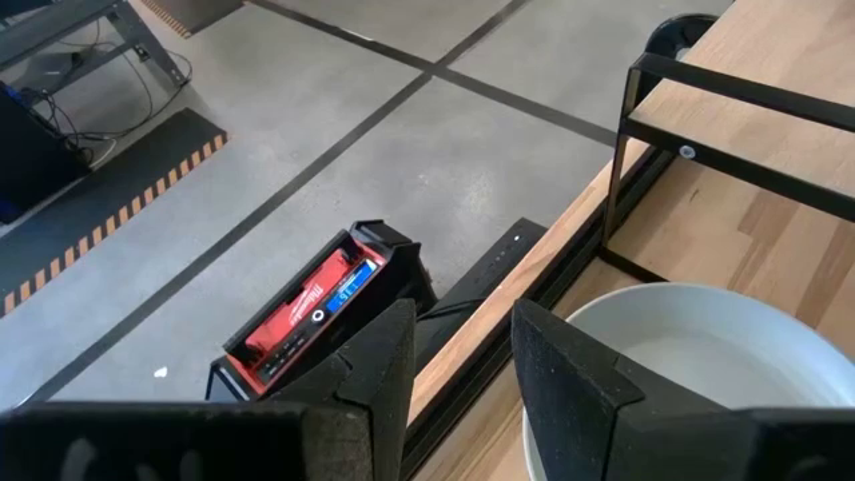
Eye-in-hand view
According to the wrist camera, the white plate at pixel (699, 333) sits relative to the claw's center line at 10.1 centimeters down.
